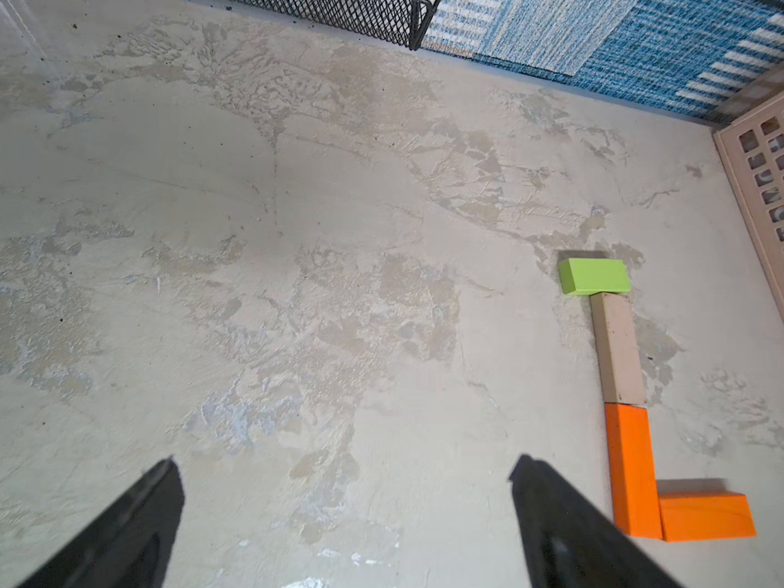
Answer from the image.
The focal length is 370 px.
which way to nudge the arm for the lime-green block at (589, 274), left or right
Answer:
Right.
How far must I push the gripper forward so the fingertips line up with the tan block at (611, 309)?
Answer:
8.7 inches.
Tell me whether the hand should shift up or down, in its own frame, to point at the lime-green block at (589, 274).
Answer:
Down.
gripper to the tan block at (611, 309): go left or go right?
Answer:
Right.
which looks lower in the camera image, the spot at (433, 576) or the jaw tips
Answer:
The spot at (433, 576).
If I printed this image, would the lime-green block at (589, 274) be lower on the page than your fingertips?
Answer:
No.
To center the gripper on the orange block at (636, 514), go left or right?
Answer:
Right.
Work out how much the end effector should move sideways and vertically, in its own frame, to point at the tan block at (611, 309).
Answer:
Right: 8.8 inches and down: 3.6 inches.
